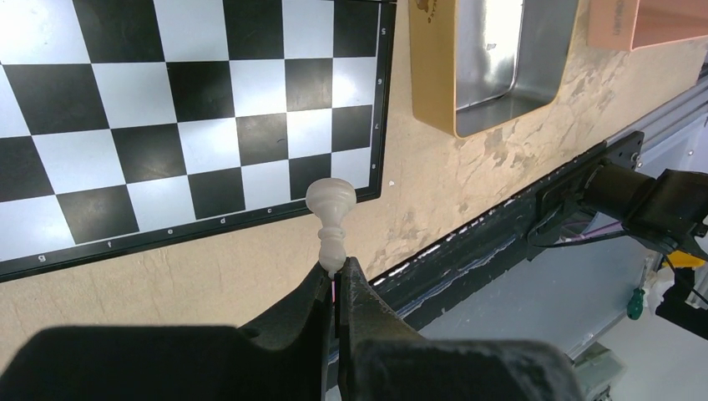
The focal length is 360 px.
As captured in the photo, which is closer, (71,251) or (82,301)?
(71,251)

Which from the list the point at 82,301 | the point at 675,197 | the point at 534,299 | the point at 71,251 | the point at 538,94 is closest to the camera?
the point at 71,251

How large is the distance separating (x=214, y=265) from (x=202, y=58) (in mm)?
148

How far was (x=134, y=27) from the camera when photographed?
0.17 m

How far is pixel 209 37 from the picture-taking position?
7.31 inches

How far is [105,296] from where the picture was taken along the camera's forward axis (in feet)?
0.78

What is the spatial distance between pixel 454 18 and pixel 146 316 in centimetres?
28.8

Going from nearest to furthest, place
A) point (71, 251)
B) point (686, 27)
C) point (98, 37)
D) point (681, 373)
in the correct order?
point (98, 37)
point (71, 251)
point (686, 27)
point (681, 373)

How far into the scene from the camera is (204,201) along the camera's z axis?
0.22 metres

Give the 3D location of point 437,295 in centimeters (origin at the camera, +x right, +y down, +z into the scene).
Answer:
(9.1, 10.7, 42.0)

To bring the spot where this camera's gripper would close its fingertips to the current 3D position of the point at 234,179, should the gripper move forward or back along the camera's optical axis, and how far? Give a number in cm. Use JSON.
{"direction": "forward", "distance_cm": 7.9}

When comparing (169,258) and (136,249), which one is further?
(169,258)

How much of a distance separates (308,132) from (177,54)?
86 mm

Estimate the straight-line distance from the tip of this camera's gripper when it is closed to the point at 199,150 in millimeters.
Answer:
119

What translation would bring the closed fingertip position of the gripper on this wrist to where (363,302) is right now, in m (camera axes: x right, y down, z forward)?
(0.009, 0.001, -0.054)

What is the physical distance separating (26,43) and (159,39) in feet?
0.17

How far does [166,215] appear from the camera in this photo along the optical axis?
0.22 m

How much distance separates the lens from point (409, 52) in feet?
0.85

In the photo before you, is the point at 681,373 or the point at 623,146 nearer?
the point at 623,146

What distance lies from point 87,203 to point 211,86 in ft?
0.30

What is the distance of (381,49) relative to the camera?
0.777 feet

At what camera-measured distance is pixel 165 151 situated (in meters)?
0.20

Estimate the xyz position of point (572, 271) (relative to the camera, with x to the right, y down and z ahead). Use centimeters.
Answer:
(34.9, 11.0, 58.3)

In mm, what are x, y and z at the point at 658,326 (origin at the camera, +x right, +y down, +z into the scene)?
(1919, 784, 2278)

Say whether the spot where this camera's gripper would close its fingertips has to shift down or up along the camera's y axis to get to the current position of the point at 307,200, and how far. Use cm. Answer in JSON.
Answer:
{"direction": "up", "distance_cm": 2.6}

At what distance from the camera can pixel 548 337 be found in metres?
0.66

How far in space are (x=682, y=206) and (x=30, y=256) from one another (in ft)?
1.77
